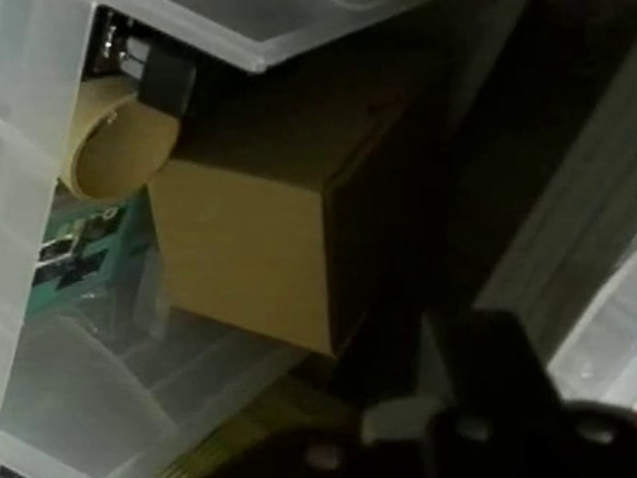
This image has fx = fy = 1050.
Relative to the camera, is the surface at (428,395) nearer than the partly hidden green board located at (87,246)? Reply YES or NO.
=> YES
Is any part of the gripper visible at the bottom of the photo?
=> Yes, dark parts of the gripper are visible along the bottom edge.
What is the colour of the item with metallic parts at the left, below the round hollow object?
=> Teal green
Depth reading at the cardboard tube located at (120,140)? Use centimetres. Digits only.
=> 48.3
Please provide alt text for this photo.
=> A dimly lit view of a brown box and assorted items beside translucent plastic containers.
